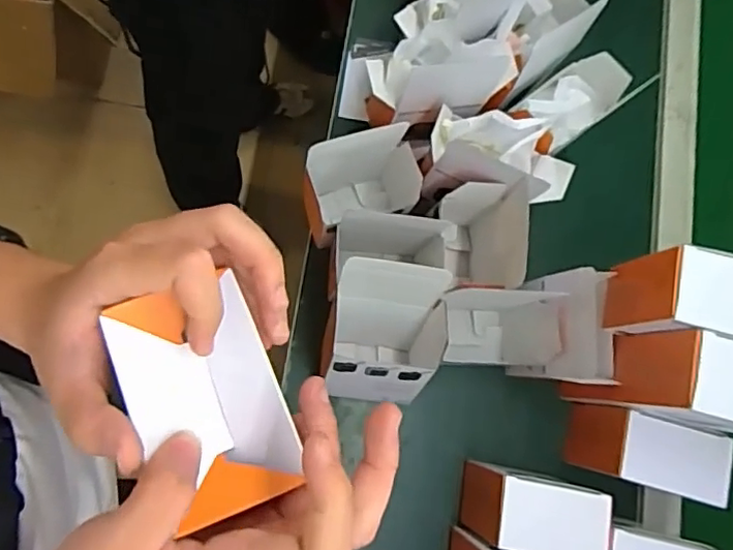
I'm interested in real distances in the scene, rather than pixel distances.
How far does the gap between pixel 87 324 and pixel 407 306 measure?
1.278 feet

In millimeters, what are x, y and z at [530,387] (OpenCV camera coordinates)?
(183, 127, 743)

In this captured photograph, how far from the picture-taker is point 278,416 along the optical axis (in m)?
0.264

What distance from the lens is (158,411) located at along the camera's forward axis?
26.1 centimetres

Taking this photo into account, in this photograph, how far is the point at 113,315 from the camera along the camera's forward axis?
0.254m

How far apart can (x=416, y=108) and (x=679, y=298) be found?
29.4cm

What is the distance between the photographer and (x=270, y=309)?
268mm

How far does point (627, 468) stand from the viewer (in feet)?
1.986

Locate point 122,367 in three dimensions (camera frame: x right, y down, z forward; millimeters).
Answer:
(-106, 40, 254)

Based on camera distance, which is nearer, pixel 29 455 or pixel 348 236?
pixel 29 455

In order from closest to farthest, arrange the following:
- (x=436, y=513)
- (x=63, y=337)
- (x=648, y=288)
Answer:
1. (x=63, y=337)
2. (x=648, y=288)
3. (x=436, y=513)

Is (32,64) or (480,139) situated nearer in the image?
(480,139)

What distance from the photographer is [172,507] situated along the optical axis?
0.220m

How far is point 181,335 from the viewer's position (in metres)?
0.271

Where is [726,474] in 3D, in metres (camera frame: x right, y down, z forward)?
(0.315, 0.176, 0.608)

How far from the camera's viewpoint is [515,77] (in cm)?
62.9

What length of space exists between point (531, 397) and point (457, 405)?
0.276 feet

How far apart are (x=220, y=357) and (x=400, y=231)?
1.166 ft

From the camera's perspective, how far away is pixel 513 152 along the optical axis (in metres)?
0.588

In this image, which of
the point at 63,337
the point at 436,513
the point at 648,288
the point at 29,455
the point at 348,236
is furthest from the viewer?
the point at 436,513

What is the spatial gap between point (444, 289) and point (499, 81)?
0.716ft

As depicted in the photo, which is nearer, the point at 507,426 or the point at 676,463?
the point at 676,463

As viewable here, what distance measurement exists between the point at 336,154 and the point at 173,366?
34.6 cm
